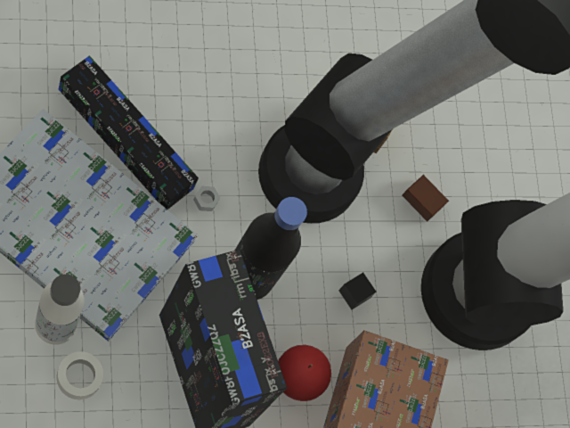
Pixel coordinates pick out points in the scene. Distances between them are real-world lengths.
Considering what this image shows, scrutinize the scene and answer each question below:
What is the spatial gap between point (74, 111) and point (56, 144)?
0.06 m

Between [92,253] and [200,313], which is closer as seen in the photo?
[200,313]

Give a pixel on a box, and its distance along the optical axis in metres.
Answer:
[127,133], 1.725 metres

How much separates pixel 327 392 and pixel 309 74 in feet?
1.29

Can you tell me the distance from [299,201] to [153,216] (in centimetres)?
25.0

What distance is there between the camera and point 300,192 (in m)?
1.75

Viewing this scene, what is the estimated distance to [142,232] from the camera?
171.3 cm

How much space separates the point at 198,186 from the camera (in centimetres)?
176.6

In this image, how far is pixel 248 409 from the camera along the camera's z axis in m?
1.55

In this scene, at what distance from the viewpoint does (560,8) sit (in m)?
1.18

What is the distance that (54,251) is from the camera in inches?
66.33

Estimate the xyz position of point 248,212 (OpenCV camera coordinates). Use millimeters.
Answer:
(-43, -2, 1769)

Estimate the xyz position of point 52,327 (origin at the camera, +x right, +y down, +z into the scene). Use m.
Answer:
(-0.247, 0.121, 1.605)

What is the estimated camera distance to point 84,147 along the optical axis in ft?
5.68

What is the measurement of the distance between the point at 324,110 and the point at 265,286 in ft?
0.74

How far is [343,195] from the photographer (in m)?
1.76

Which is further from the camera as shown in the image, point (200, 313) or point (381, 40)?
point (381, 40)

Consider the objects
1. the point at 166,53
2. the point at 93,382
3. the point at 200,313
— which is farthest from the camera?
the point at 166,53
